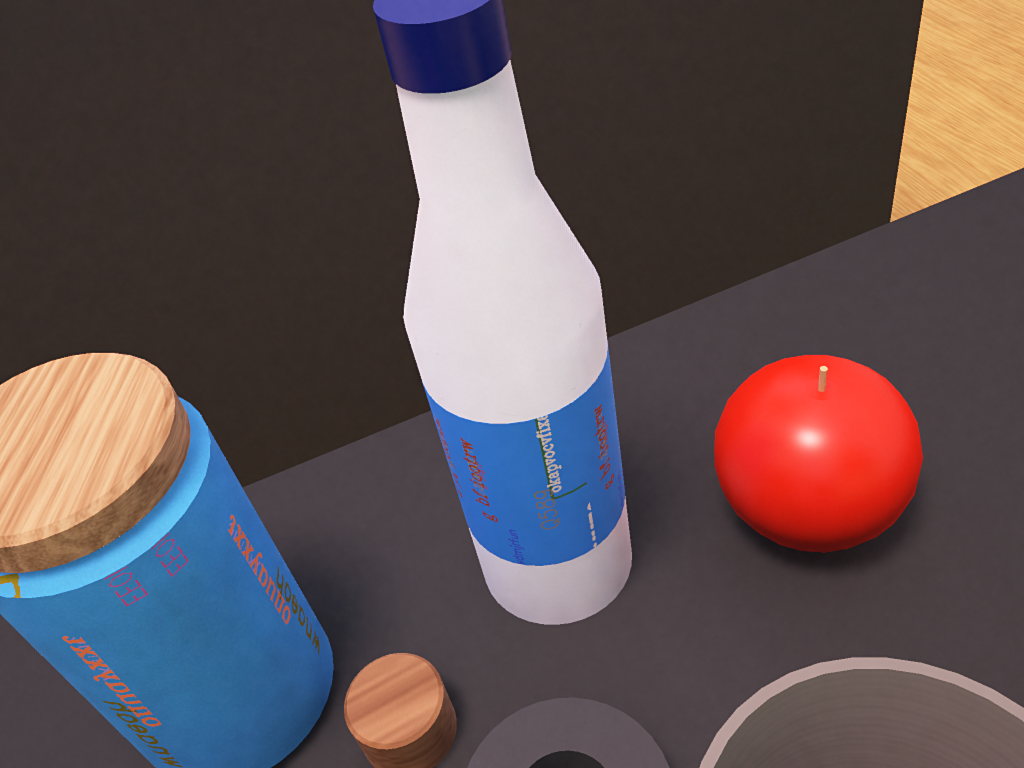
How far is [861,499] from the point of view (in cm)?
32.3

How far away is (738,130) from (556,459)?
2.226ft

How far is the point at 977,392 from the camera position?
0.409 metres

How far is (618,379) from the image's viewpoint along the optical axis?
44.8cm

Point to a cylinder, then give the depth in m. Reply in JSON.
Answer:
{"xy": [400, 712], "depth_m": 0.319}

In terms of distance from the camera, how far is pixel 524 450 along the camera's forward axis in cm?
29.0

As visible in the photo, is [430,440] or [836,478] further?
[430,440]

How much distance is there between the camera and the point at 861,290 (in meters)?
0.464

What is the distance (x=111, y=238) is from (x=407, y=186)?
233 millimetres

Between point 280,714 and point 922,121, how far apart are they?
1796 millimetres

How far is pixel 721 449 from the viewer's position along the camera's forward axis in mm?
352

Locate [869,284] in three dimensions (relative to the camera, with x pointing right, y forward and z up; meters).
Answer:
(0.175, 0.466, 0.049)

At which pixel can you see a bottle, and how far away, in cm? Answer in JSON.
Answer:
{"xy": [506, 323], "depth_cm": 26.0}

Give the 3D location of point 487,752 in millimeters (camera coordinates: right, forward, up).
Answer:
(-8, 312, -121)

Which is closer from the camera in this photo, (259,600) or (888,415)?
(259,600)

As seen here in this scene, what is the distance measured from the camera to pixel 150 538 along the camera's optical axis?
252 millimetres

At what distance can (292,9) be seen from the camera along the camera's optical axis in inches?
26.26

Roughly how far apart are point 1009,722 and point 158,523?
21.5 cm
